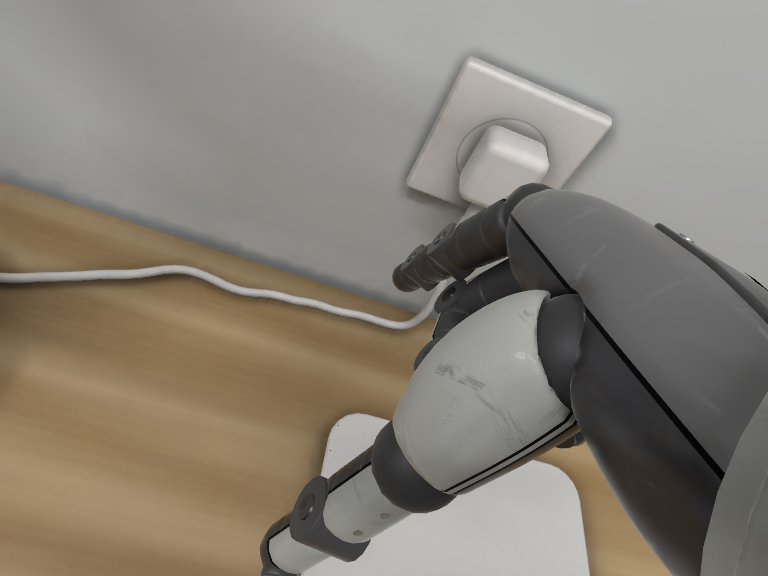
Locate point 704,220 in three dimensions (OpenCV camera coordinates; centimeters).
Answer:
(19.7, -4.2, 30.5)

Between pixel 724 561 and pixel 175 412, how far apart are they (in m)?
0.287

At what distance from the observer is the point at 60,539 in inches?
9.15

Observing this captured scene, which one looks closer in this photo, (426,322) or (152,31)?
(152,31)

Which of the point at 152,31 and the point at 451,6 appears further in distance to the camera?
the point at 152,31

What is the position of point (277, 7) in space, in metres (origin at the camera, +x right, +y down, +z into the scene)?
(-0.052, -0.136, 0.240)

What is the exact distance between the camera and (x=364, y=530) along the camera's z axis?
101 mm

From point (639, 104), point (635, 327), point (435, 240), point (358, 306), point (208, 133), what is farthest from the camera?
point (358, 306)

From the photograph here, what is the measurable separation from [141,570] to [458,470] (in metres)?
0.224

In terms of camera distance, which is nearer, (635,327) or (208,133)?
(635,327)

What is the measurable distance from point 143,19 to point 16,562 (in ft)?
0.869

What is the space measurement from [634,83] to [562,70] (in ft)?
0.121

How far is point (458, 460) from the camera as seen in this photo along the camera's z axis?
0.082m

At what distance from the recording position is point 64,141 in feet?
1.040

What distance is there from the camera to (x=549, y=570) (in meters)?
0.285

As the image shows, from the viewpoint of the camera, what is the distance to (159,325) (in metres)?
0.311

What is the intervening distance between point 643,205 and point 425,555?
240 millimetres

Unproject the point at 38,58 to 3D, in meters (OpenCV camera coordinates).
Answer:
(-0.192, -0.127, 0.275)

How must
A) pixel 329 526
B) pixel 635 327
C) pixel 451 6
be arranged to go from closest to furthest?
1. pixel 635 327
2. pixel 329 526
3. pixel 451 6

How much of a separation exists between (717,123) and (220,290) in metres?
0.311

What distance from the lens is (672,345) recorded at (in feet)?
0.194

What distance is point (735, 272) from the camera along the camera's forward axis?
0.071 meters

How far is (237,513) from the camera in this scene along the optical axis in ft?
0.867
